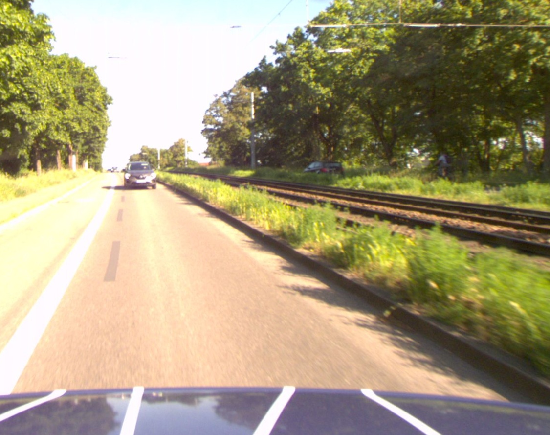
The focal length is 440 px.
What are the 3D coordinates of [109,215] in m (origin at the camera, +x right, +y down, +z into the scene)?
(-5.14, 0.00, 13.14)

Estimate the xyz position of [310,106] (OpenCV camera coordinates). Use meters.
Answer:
(2.73, -9.88, 41.53)

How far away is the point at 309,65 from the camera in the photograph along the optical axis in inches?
1597

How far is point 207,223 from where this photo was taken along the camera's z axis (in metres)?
11.5

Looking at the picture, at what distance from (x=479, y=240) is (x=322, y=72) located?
107ft

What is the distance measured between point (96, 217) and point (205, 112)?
56.0 metres

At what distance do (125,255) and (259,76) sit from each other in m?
42.7

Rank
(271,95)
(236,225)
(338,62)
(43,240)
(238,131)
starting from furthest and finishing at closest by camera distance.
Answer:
(238,131), (271,95), (338,62), (236,225), (43,240)

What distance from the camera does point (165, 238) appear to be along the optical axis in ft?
30.4

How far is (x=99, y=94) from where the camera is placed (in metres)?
38.2

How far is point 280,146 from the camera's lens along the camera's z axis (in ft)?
235

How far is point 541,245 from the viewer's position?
30.1 feet

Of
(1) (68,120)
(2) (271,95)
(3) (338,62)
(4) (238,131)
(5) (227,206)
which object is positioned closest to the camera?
(5) (227,206)

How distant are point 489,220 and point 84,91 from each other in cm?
4069

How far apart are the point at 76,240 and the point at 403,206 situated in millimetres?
10972

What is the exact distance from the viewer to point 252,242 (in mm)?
9104

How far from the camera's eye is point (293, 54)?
4271 centimetres

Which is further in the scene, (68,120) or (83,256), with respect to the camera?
(68,120)

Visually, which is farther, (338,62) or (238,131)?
(238,131)

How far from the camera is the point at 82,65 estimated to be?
3905 centimetres

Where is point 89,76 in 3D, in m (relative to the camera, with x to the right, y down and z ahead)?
(-17.25, -13.10, 37.99)

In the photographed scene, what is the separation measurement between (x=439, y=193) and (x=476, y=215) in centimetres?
352

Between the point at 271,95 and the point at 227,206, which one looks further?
the point at 271,95
